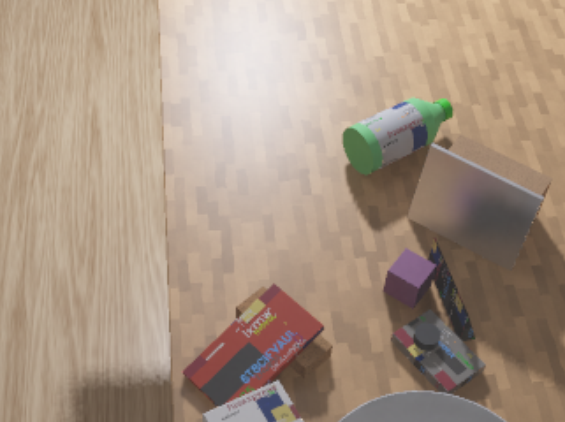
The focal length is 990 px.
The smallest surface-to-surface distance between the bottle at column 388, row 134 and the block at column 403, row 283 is 142 millimeters.
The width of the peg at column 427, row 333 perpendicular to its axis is 30 millimeters.
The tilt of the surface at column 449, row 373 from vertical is 90°.
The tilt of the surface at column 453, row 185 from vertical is 12°.
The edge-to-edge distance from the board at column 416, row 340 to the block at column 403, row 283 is 18 millimeters.
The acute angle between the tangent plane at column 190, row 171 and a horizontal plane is 0°.
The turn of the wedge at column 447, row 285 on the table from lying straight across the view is 76°.
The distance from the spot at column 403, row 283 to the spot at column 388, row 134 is 221 millimeters.
